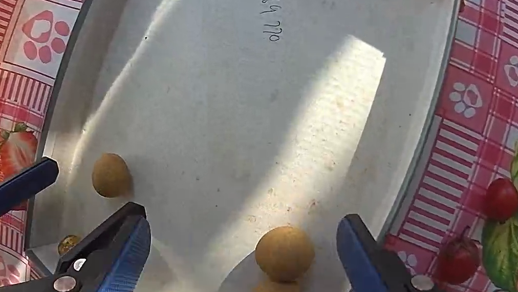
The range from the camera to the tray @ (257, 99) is 16.7cm.
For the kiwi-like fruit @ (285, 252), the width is 2.7cm.
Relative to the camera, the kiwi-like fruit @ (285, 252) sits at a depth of 13.9cm.
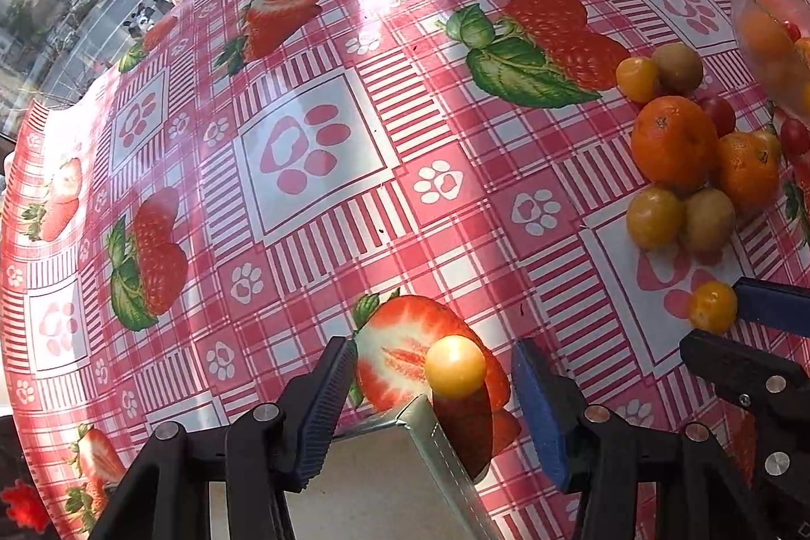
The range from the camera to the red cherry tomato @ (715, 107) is 11.2cm.
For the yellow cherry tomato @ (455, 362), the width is 2.1cm.
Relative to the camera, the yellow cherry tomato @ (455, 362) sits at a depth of 11.1cm.
